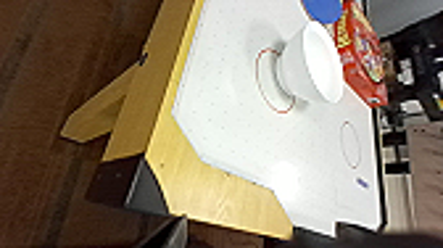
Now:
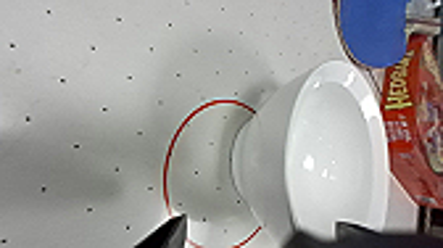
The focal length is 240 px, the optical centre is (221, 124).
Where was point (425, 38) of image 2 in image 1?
[353, 0]
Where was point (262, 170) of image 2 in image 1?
[295, 64]
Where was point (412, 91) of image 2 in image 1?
[351, 34]
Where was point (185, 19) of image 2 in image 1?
[247, 16]
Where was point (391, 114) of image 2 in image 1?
[341, 49]
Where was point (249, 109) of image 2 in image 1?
[276, 52]
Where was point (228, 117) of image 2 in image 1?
[270, 56]
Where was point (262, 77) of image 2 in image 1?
[277, 37]
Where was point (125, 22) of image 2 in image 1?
[233, 22]
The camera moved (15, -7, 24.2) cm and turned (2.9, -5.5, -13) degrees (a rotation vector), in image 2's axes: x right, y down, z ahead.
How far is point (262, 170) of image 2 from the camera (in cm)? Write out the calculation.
Match in image 1: (295, 64)
Lens distortion: small
Without the rotation = (295, 64) rotated by (-2.9, 5.5, 13) degrees = (331, 96)
Shift in y = 96 - 170 = -74 px
Pixels from centre = 96 - 124 = -28 px
Depth = (focal length · move down - pixels from centre · move ahead) / shift = (240 · (-7) - (-28) · 24.2) / (-74) = (-1680 - (-677.6)) / (-74) = -1002.4 / (-74) = 13.5 cm
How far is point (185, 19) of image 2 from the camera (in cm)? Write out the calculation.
Match in image 1: (247, 16)
Lens distortion: small
Without the rotation = (247, 16) rotated by (-2.9, 5.5, 13) degrees = (292, 39)
Shift in x = 292 - 185 = 107 px
Pixels from centre = 292 - 221 = 71 px
Depth = (focal length · move right - pixels from centre · move ahead) / shift = (240 · 15 - 71 · 24.2) / 107 = (3600 - 1718.2) / 107 = 1881.8 / 107 = 17.6 cm
